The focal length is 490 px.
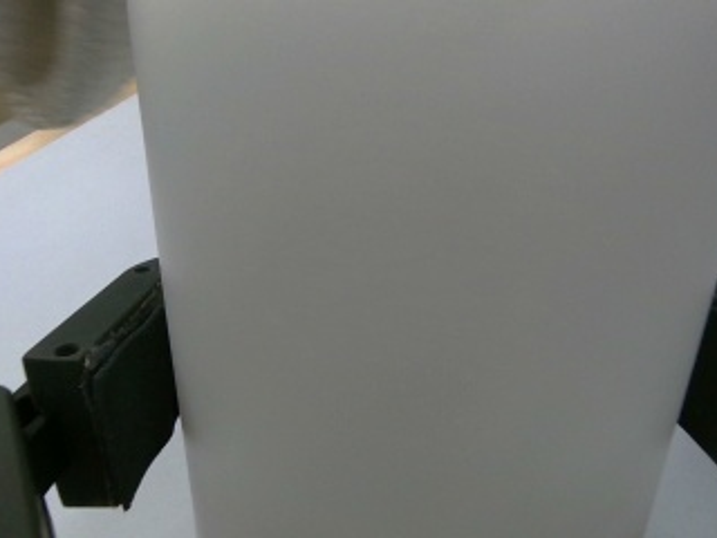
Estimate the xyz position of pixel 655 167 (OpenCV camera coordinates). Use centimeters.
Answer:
(2.9, -1.0, 4.7)

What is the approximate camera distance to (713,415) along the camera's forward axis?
7.6cm

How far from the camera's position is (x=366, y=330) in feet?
0.175

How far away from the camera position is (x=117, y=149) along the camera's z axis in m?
0.331

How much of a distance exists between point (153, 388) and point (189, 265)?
0.031 meters

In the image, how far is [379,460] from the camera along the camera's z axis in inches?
2.40

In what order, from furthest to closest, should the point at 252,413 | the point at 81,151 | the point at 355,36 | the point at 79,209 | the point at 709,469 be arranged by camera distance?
the point at 81,151, the point at 79,209, the point at 709,469, the point at 252,413, the point at 355,36

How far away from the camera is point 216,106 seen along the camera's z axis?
0.048 meters

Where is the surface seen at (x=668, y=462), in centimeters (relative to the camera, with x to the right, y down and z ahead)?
(8.7, 5.5, 13.5)

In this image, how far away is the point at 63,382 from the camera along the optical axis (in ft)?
0.210

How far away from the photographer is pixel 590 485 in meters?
0.065

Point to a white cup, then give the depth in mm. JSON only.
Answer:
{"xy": [447, 270], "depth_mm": 50}

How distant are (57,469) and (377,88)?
2.64 inches

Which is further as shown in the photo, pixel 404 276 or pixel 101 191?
pixel 101 191

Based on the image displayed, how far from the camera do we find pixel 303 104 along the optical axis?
0.148 feet

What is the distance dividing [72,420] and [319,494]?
0.115 feet

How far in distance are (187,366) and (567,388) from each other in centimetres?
5.0

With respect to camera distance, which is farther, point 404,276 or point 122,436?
point 122,436
